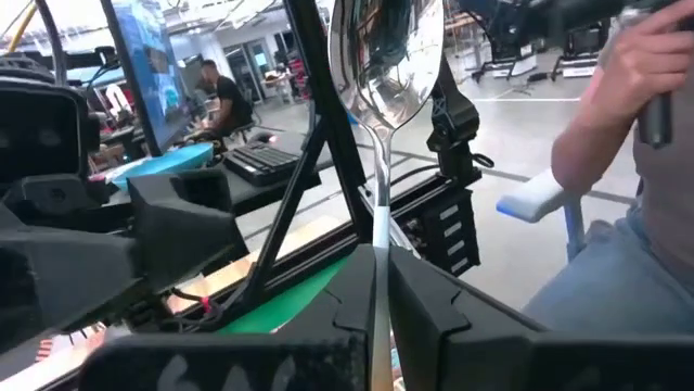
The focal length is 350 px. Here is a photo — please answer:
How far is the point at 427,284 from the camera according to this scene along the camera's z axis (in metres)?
0.078

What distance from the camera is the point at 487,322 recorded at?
62 mm

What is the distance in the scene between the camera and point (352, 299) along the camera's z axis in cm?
7.0

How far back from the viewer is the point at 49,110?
16.3cm

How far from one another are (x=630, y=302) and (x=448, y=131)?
1.393 feet

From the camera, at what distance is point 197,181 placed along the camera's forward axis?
0.217 m

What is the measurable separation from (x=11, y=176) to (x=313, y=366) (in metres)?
0.192

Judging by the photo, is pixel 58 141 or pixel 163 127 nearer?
pixel 58 141

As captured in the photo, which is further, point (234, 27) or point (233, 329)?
point (234, 27)

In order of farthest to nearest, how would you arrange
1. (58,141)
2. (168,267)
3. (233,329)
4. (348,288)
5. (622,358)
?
(233,329) > (58,141) > (168,267) > (348,288) > (622,358)

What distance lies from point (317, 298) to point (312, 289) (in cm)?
49.6

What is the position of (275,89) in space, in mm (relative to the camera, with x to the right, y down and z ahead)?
(-992, -1465, 4705)

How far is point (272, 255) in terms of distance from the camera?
561 millimetres

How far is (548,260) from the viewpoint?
1.607 metres

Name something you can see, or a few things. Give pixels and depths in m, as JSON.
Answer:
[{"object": "spoon", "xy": [382, 65], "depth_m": 0.108}]

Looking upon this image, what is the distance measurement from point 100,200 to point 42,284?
0.090m

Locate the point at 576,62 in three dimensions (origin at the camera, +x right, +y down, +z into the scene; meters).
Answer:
(2.627, -1.583, 4.036)

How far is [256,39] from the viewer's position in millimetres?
4488
